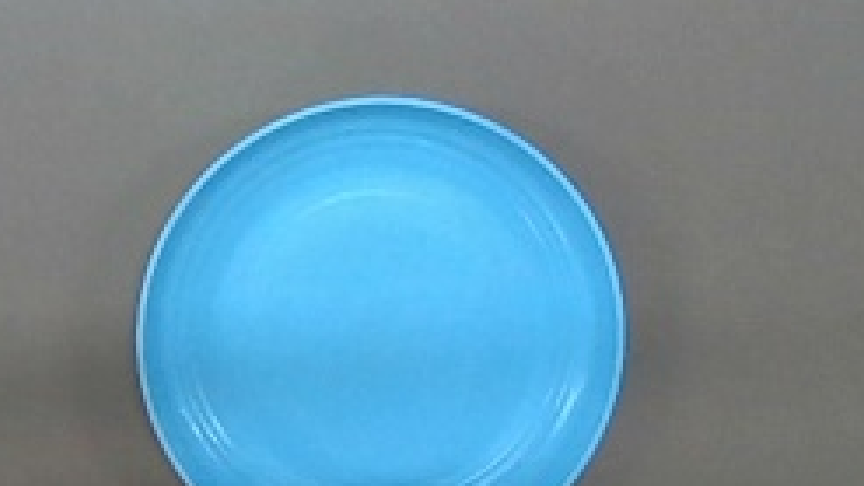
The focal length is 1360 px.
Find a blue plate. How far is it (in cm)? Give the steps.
Location: (383, 323)
Opposite edges: (138, 337), (624, 337)
Size in the image = 624 - 138 = 486 px
Physical size ~ 19.7 cm
Depth = focal length * physical size / size in the image = 1360 * 19.7 / 486 = 55.1 cm
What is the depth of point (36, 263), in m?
0.57
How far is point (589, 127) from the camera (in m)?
0.57
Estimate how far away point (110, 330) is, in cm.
57.2
